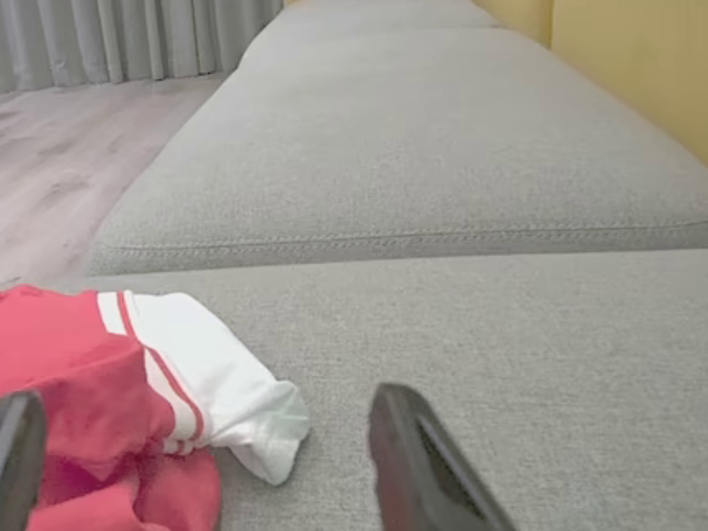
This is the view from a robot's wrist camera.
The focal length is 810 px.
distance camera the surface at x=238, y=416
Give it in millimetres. Roughly 275 millimetres.
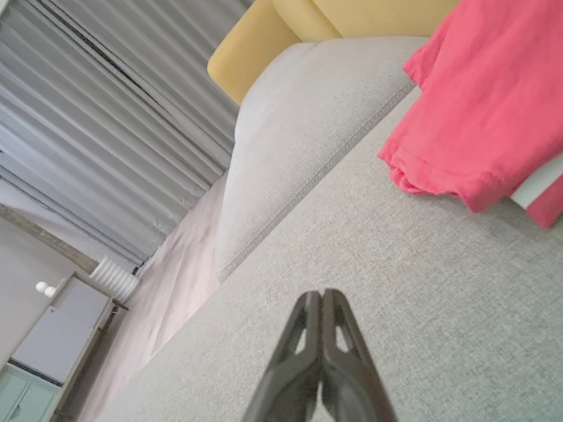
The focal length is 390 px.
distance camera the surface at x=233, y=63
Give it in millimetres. Roughly 2739 millimetres.
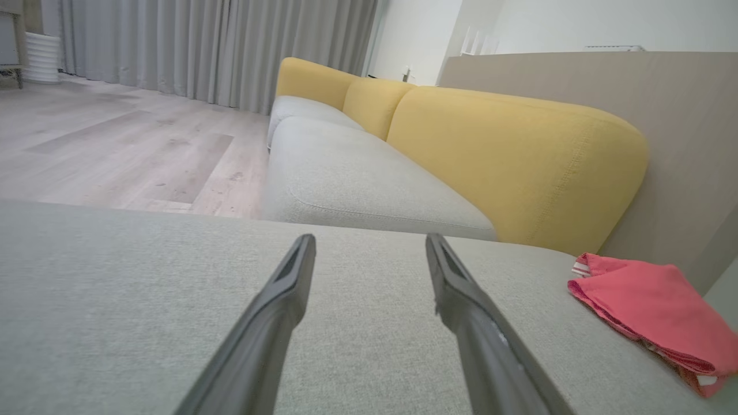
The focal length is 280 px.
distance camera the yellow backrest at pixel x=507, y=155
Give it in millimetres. Roughly 782 millimetres.
